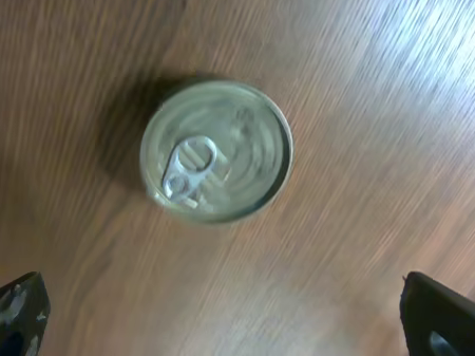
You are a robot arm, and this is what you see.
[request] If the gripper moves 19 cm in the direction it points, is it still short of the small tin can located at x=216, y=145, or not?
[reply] No.
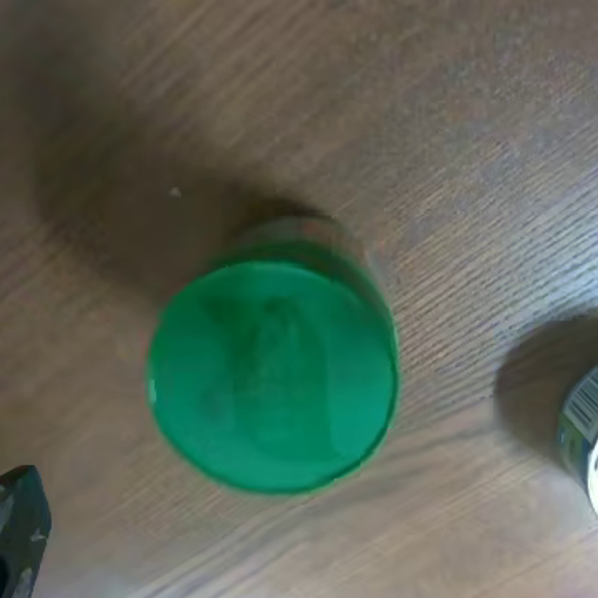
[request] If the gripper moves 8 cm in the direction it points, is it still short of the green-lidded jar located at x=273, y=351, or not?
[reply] No.
